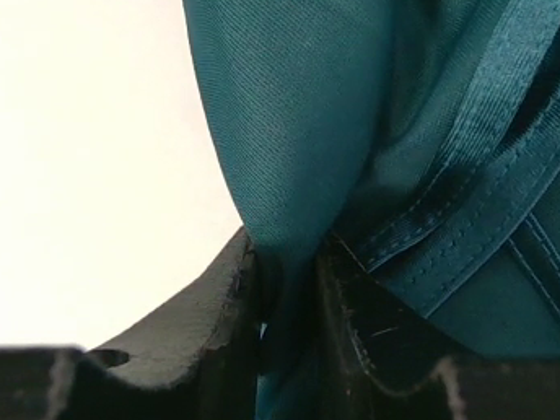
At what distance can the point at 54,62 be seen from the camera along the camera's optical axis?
0.648ft

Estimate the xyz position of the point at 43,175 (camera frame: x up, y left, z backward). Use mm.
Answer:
(12, 80, -216)

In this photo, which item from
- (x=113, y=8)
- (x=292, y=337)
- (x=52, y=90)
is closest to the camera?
(x=292, y=337)

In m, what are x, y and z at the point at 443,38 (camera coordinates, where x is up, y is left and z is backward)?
(0.033, -0.031, -0.118)

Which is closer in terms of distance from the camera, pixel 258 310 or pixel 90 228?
pixel 258 310

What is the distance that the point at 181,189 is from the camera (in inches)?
6.99

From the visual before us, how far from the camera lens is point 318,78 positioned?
0.118 meters

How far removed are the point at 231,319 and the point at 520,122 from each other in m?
0.062

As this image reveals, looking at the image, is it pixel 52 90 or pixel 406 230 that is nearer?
pixel 406 230

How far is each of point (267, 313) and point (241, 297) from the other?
0.104ft

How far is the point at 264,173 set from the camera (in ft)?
0.406

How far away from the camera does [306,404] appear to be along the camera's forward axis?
0.141 metres

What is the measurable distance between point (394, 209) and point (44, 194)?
13.8 centimetres

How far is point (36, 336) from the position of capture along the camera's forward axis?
0.245 metres

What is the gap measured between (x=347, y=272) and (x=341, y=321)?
20 mm

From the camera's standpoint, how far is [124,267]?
20.2 centimetres

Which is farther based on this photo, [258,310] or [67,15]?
[67,15]

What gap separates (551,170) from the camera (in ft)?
0.366

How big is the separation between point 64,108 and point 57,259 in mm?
55

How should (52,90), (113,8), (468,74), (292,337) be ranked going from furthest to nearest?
(52,90) > (113,8) > (292,337) > (468,74)

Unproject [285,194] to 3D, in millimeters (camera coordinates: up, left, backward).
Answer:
(3, -1, -124)

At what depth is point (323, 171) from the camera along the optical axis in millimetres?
124
